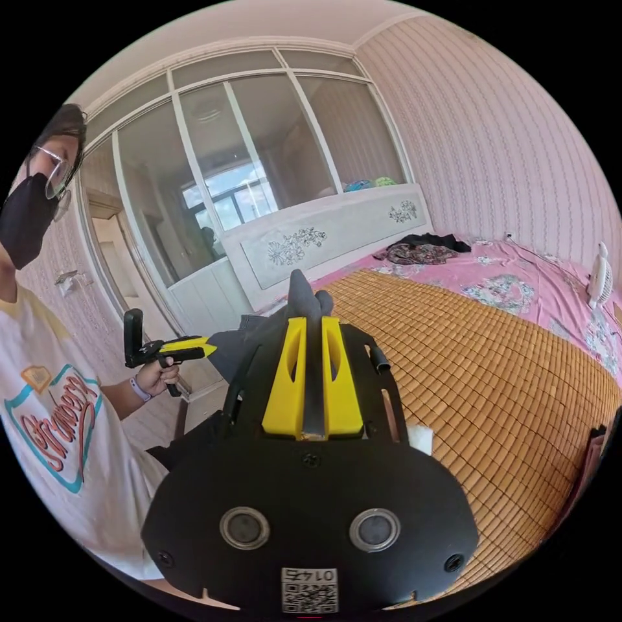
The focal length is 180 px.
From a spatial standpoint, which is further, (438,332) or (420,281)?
(420,281)

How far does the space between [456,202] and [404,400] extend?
5.721ft

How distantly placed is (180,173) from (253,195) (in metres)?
0.556

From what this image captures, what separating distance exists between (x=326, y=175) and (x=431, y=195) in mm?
1031

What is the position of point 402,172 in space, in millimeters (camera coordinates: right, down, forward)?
(916, -1404, 1316)

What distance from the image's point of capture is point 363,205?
116.8 cm

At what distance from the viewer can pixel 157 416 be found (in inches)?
33.87

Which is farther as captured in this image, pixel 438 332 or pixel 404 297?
pixel 404 297

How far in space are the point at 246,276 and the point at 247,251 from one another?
15.0 centimetres

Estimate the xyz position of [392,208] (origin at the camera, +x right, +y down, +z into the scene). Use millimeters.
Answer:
(684, -880, 1248)

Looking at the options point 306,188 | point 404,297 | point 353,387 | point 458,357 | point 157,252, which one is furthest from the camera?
point 306,188

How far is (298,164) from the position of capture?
104.6 cm

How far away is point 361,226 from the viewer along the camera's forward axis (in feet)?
3.932

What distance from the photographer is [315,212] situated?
1.075 meters

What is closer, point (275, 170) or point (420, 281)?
point (420, 281)

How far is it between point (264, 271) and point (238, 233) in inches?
11.08

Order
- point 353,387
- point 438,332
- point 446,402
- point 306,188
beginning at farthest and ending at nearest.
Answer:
point 306,188 > point 438,332 > point 446,402 > point 353,387

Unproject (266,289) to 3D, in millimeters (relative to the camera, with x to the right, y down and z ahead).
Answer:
(-262, -161, 1094)

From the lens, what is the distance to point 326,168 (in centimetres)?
108.5

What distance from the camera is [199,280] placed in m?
1.058

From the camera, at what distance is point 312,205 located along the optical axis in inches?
41.62

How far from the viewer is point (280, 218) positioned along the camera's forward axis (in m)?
1.016

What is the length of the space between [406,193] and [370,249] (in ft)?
2.344
